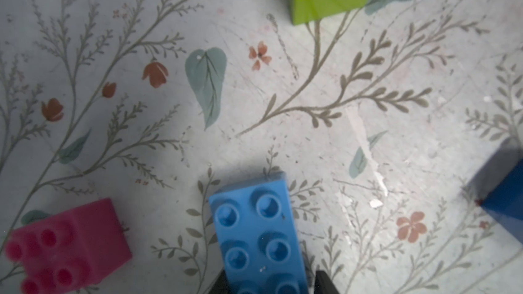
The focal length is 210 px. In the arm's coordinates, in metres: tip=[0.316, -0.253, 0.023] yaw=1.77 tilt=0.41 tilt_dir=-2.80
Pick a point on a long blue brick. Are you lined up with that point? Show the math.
Long blue brick: pixel (256, 235)
Going straight down, the gripper lands at: (277, 281)
Error right in the picture ≈ -0.007 m
Error up in the picture ≈ 0.024 m
Picture right, in the arm's axes = (cos(yaw), sin(yaw)) = (cos(1.77), sin(1.77)) = (-0.198, 0.980)
Picture up, in the arm's axes = (-sin(yaw), cos(yaw)) = (-0.980, -0.198)
Move = error right × picture right + error up × picture up = -0.007 × (-0.198, 0.980) + 0.024 × (-0.980, -0.198) = (-0.022, -0.012) m
New position = tip + move = (0.316, -0.253) + (-0.022, -0.012) = (0.294, -0.265) m
Distance to move = √((-0.022)² + (-0.012)²) = 0.025 m
Lined up (within 0.02 m)? 0.025 ≥ 0.02, so no
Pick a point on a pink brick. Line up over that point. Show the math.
Pink brick: pixel (66, 251)
Going straight down, the gripper lands at: (277, 281)
Error right in the picture ≈ -0.088 m
Error up in the picture ≈ 0.017 m
Picture right, in the arm's axes = (cos(yaw), sin(yaw)) = (cos(1.77), sin(1.77)) = (-0.198, 0.980)
Picture up, in the arm's axes = (-sin(yaw), cos(yaw)) = (-0.980, -0.198)
Move = error right × picture right + error up × picture up = -0.088 × (-0.198, 0.980) + 0.017 × (-0.980, -0.198) = (0.001, -0.090) m
New position = tip + move = (0.316, -0.253) + (0.001, -0.090) = (0.317, -0.343) m
Distance to move = √(0.001² + (-0.090)²) = 0.090 m
Already lined up (within 0.02 m)? 0.090 ≥ 0.02, so no
